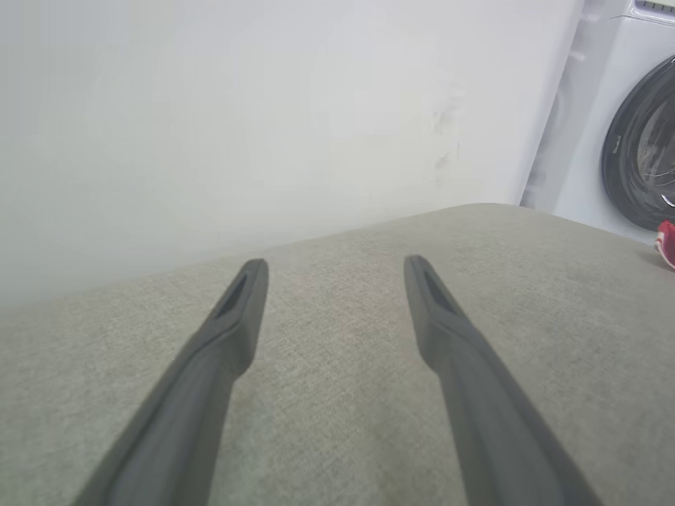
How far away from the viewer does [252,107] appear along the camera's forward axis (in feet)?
1.341

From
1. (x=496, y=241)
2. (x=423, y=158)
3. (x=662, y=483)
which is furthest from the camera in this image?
(x=423, y=158)

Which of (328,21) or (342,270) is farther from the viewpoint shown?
(328,21)

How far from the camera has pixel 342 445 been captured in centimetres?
13.3

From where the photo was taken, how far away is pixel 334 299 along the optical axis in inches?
9.00

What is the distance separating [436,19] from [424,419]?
0.612 meters

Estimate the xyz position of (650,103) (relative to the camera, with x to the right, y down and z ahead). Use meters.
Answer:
(0.844, -0.402, 0.844)

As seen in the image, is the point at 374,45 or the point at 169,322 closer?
the point at 169,322

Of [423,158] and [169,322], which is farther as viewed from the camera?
[423,158]

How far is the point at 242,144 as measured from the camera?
0.418 meters

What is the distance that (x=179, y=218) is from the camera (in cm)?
40.4

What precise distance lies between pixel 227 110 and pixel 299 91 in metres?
0.101

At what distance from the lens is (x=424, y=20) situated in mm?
521

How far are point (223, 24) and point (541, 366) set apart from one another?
41.8 centimetres

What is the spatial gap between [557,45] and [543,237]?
0.740 meters

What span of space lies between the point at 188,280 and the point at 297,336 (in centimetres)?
10.7

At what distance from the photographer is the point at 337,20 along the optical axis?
17.01 inches

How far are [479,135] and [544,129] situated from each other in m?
0.364

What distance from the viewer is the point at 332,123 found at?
48.9 cm

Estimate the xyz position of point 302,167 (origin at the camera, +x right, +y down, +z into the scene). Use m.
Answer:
(-0.048, -0.122, 0.486)

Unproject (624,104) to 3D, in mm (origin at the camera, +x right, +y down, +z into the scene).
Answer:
(782, -406, 866)

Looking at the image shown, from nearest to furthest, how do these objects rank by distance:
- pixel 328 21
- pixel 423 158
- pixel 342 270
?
pixel 342 270
pixel 328 21
pixel 423 158

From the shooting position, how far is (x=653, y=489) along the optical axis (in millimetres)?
120
